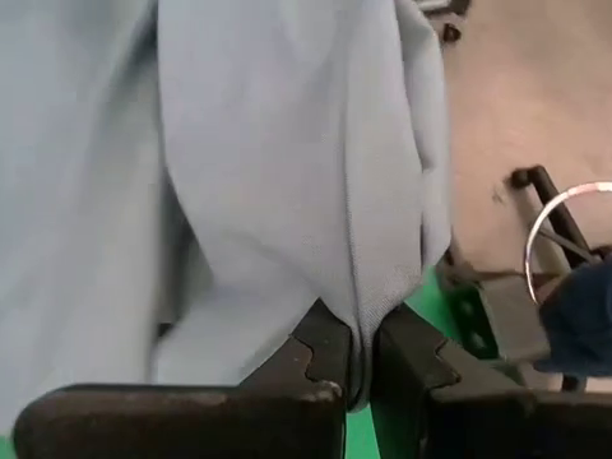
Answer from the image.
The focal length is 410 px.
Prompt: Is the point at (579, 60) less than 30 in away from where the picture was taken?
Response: no

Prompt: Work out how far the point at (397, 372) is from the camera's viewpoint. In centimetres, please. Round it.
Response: about 7 cm

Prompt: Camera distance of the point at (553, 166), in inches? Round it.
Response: about 48 in

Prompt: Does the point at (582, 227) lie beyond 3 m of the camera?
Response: no

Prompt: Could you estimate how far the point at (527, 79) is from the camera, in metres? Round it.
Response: about 1.33 m

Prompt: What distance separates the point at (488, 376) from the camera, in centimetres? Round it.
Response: about 6 cm

